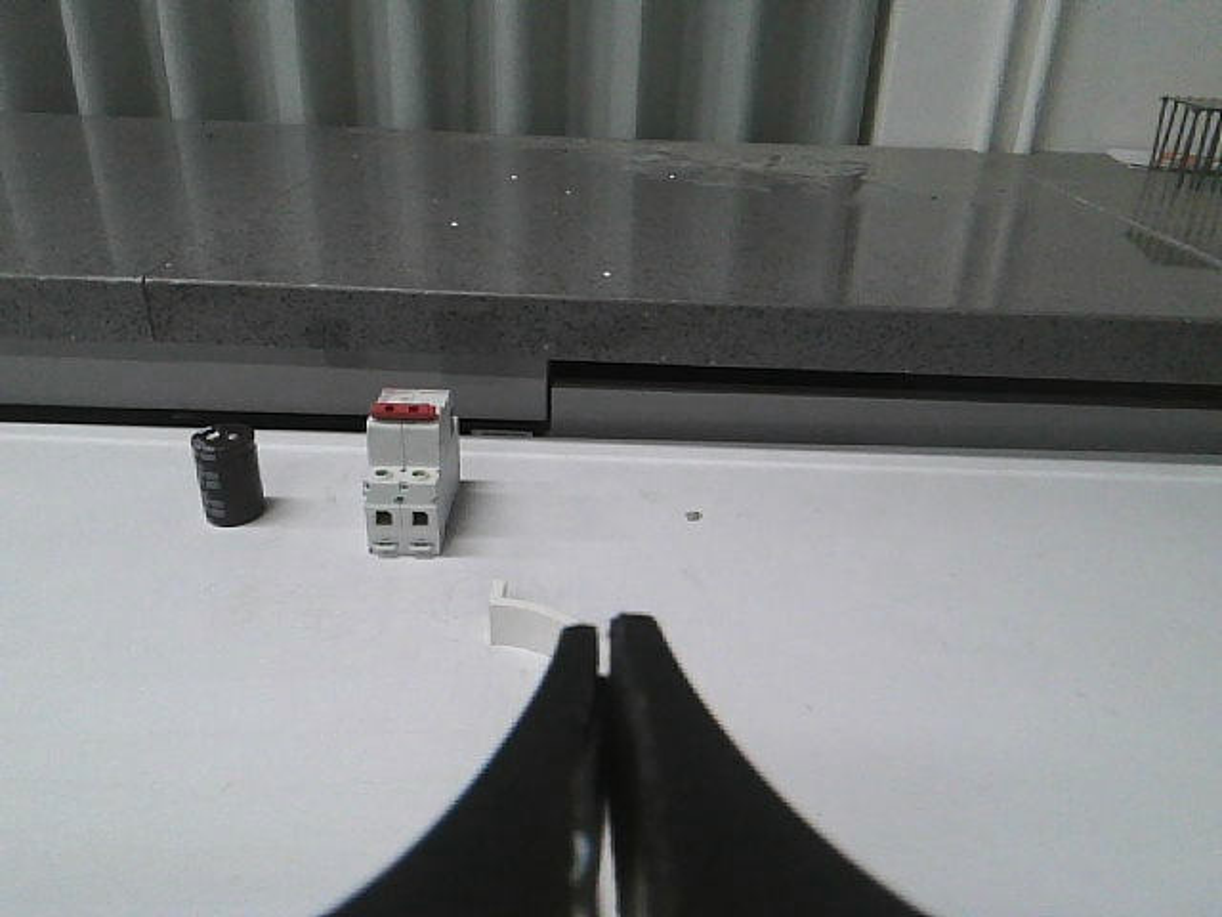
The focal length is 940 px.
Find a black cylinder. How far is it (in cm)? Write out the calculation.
Position in the image: (226, 457)
Endpoints: (220, 424), (237, 524)
Apparent size = sqrt((237 - 220)^2 + (524 - 424)^2) = 101 px
True size ≈ 5.2 cm
Depth = focal length * true size / apparent size = 940 * 5.2 / 101 = 48.4 cm
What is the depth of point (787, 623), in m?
0.431
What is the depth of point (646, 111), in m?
1.066
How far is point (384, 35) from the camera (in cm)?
103.3
